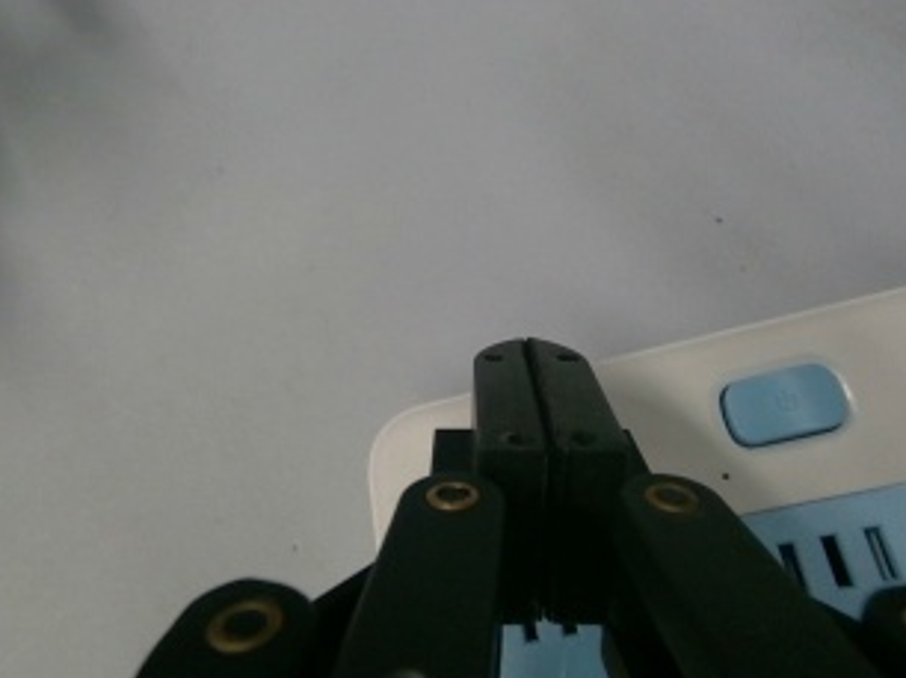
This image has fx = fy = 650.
The span of the blue button at x=783, y=404 from edge to edge is 11 millimeters.
From one end to the other, the blue button at x=783, y=404 is roughly 18 millimeters.
